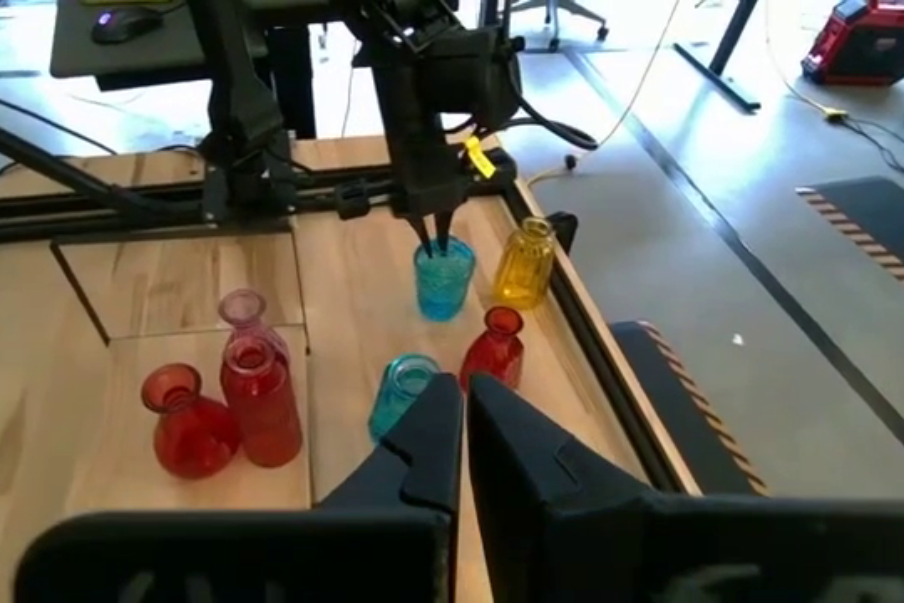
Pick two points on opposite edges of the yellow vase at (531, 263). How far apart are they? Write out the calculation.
Physical span ≈ 5.8 cm
Endpoints: (502, 257), (552, 268)
Span in the image = √((552 - 502)² + (268 - 257)²) = 51 px
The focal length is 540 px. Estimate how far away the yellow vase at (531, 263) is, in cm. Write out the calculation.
Distance from the camera = focal length · physical span / span in the image = 540 · 5.8 / 51 = 61.4 cm
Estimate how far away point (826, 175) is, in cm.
243.5
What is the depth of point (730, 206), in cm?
224.9
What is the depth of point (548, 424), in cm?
7.8
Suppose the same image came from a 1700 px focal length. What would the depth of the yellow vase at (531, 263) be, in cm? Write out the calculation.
Distance from the camera = focal length · physical span / span in the image = 1700 · 5.8 / 51 = 193.3 cm
